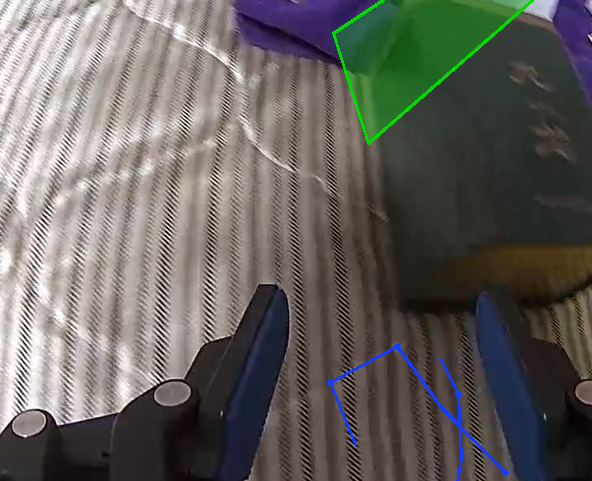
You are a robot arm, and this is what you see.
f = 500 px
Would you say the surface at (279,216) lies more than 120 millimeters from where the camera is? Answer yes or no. yes
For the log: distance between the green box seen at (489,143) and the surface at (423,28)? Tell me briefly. It's about 58 millimeters.
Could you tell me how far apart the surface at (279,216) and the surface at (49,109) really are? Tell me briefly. Around 108 millimeters, point to point.
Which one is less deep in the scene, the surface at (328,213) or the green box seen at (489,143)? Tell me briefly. Should be the green box seen at (489,143).
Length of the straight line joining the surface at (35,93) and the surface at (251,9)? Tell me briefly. Somewhere around 104 millimeters.
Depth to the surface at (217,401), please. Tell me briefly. Estimated at 84 millimeters.
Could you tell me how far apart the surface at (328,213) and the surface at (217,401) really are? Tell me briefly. Around 123 millimeters, point to point.
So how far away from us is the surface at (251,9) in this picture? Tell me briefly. I'd say 205 millimeters.
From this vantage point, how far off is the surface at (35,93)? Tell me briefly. About 191 millimeters.
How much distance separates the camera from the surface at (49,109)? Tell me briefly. Roughly 189 millimeters from the viewpoint.
